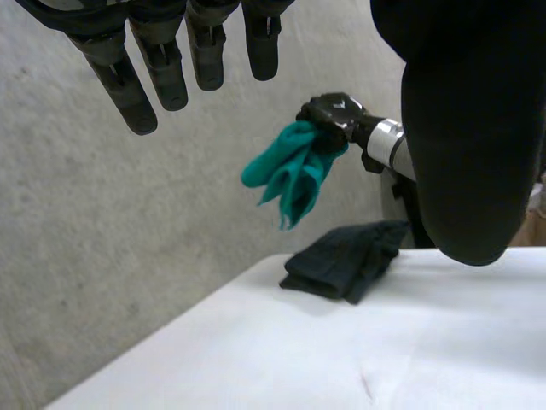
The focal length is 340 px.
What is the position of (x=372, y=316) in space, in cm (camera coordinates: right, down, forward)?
(16.0, 17.7, 54.3)

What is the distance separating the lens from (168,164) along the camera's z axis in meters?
0.811

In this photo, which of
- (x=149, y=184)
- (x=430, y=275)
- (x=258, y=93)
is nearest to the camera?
(x=430, y=275)

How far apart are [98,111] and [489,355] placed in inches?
31.08

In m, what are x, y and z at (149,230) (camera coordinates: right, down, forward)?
(-0.281, 0.051, 0.757)

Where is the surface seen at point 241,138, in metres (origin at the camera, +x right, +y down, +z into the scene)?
(-0.096, -0.208, 1.009)

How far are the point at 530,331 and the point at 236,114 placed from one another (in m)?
0.849

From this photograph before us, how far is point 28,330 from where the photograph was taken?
572 mm

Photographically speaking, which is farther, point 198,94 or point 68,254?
point 198,94

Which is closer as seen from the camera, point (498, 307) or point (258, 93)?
point (498, 307)

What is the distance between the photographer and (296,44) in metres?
1.278

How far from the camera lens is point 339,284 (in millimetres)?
602

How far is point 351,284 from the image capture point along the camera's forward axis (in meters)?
0.612

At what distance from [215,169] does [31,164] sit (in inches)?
16.73

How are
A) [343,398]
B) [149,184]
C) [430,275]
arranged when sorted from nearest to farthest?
1. [343,398]
2. [430,275]
3. [149,184]

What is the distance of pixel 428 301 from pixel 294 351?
0.230 m

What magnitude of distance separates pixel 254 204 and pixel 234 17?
0.586 metres

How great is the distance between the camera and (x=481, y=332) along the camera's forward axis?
0.434 metres

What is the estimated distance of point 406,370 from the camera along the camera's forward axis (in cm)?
40.9

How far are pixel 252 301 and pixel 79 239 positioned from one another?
0.373m

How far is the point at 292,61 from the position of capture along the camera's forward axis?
124.3 centimetres

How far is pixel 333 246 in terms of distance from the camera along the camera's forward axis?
758 millimetres

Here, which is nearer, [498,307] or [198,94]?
[498,307]
